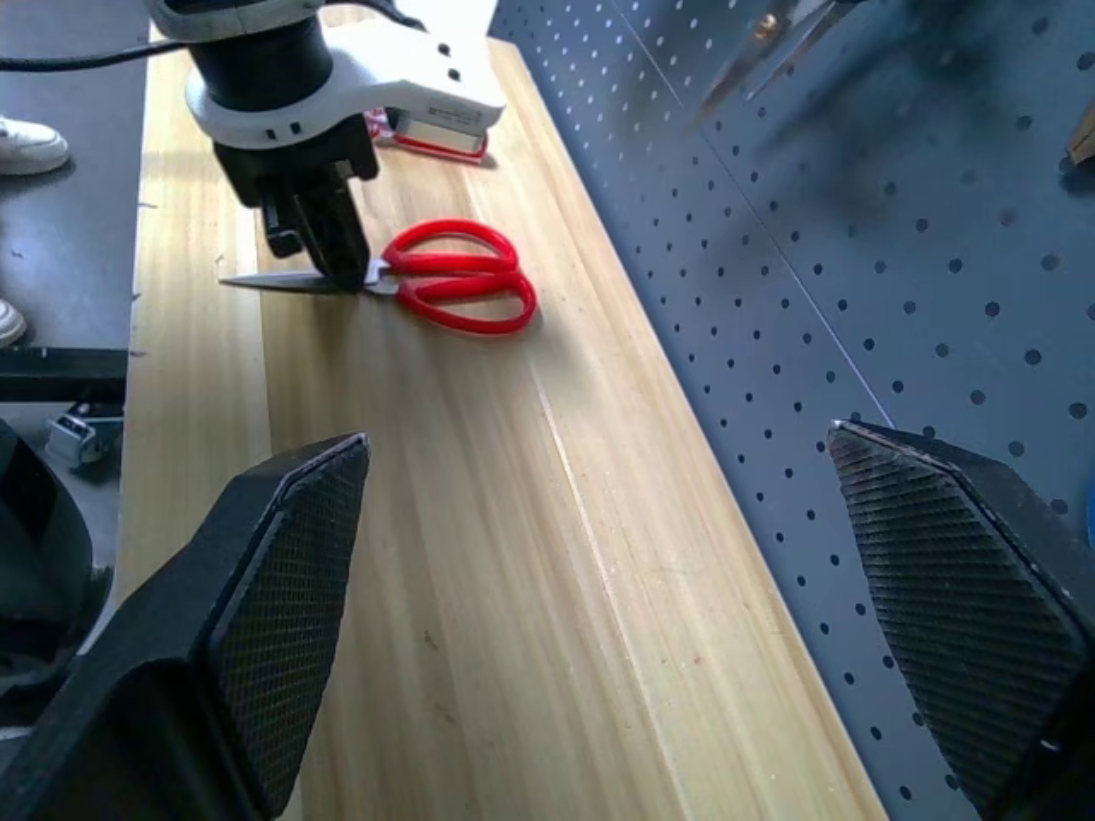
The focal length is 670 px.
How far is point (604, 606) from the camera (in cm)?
30.4
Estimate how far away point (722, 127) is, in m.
0.397
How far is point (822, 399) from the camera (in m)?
0.342
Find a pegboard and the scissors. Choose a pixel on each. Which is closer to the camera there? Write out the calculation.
Pegboard: at (864, 243), depth ≈ 31.2 cm
Scissors: at (435, 281), depth ≈ 38.5 cm
Depths: 31.2 < 38.5
Answer: pegboard
